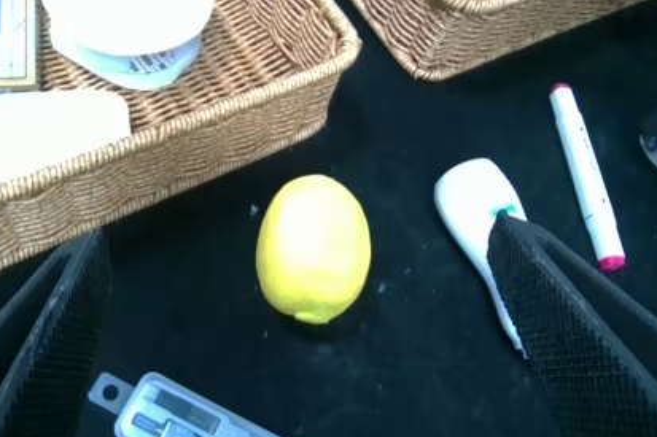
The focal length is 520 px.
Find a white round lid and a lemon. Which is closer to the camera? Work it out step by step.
White round lid: pixel (128, 11), depth ≈ 31.0 cm
Lemon: pixel (315, 231), depth ≈ 25.7 cm
Compare the depths: 25.7 < 31.0
Closer: lemon
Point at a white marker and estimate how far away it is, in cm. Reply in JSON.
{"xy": [594, 202], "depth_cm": 35.4}
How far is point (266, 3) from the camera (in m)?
0.35
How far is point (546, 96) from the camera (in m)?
0.41
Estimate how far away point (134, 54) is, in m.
0.30
